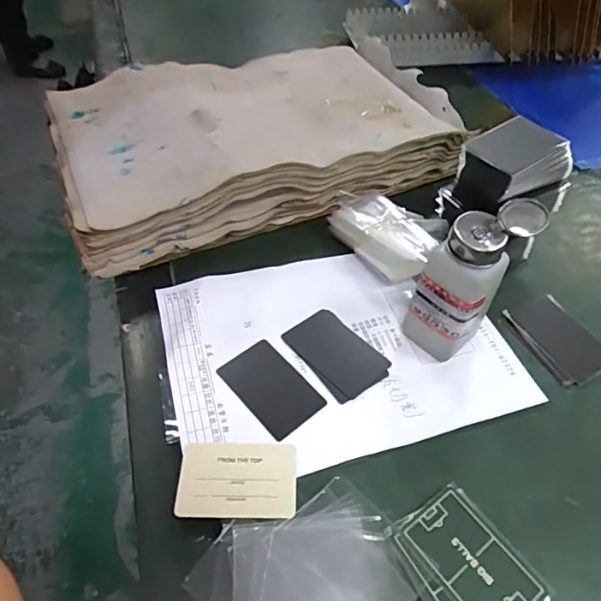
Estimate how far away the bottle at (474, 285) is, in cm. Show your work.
Endpoints: (529, 198), (426, 352)
True span ≈ 15.5 cm
Span in pixels = sqrt((529 - 426)^2 + (352 - 198)^2) = 185 px
Focal length ≈ 500 px
Distance = focal length * true span / span in pixels = 500 * 15.5 / 185 = 41.9 cm
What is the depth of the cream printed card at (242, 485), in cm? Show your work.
Endpoints: (178, 481), (295, 483)
True span ≈ 8.6 cm
Span in pixels = sqrt((295 - 178)^2 + (483 - 481)^2) = 117 px
Distance = focal length * true span / span in pixels = 500 * 8.6 / 117 = 36.8 cm
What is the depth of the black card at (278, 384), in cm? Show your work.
Endpoints: (241, 352), (304, 423)
True span ≈ 7.9 cm
Span in pixels = sqrt((304 - 241)^2 + (423 - 352)^2) = 95 px
Distance = focal length * true span / span in pixels = 500 * 7.9 / 95 = 41.6 cm
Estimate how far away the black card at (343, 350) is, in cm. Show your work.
Endpoints: (306, 318), (369, 387)
True span ≈ 8.5 cm
Span in pixels = sqrt((369 - 306)^2 + (387 - 318)^2) = 93 px
Distance = focal length * true span / span in pixels = 500 * 8.5 / 93 = 45.7 cm
